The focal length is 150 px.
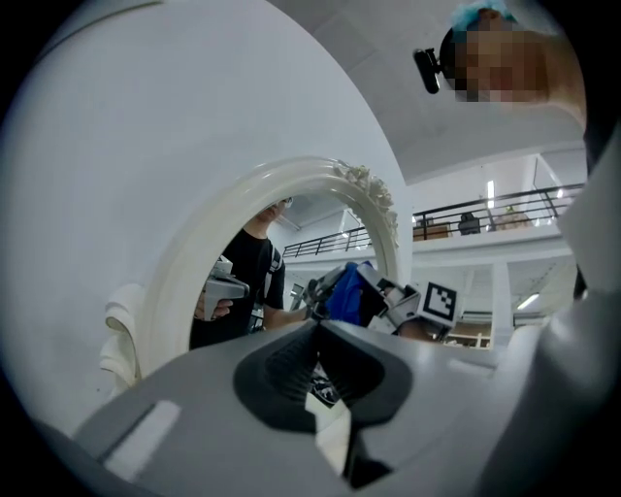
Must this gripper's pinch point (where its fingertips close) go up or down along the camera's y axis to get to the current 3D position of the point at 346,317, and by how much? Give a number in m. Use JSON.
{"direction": "down", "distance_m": 0.080}

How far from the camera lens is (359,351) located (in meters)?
0.06

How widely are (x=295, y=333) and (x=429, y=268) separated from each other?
9.204 feet

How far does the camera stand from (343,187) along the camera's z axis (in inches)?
11.45

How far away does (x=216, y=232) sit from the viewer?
12.9 centimetres

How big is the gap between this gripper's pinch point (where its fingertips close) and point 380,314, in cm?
18.0

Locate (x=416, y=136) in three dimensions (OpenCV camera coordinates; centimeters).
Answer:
(240.4, -264.1, 254.3)

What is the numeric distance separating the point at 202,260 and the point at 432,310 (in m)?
0.29

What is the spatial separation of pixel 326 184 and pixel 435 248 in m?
2.59

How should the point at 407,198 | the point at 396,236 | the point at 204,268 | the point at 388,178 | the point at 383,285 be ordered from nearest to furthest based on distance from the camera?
the point at 204,268 → the point at 383,285 → the point at 396,236 → the point at 388,178 → the point at 407,198

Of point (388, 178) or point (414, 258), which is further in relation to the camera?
point (414, 258)

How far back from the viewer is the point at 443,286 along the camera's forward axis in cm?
17.8

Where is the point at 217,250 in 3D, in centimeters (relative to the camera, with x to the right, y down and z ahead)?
(-9.7, 0.3, 13.0)

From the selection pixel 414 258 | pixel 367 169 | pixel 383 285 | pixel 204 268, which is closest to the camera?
pixel 204 268

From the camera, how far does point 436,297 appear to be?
0.17 m

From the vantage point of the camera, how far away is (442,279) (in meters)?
2.34

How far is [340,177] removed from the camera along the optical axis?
0.872 ft

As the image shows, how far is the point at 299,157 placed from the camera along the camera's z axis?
20.9 cm

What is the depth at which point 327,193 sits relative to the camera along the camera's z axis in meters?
0.29

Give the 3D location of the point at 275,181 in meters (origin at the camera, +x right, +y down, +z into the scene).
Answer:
(-0.052, -0.086, 0.175)

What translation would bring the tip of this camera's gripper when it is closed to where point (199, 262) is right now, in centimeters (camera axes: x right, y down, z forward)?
(-11.7, -3.9, 0.6)

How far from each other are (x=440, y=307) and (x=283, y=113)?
1.421ft

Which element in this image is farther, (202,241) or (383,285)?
(383,285)

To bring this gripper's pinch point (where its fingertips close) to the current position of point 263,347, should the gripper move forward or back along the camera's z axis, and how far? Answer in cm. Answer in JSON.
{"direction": "back", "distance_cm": 4.6}

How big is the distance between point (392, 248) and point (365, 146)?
372mm

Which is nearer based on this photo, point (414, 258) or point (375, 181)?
point (375, 181)

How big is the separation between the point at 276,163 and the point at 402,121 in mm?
4097
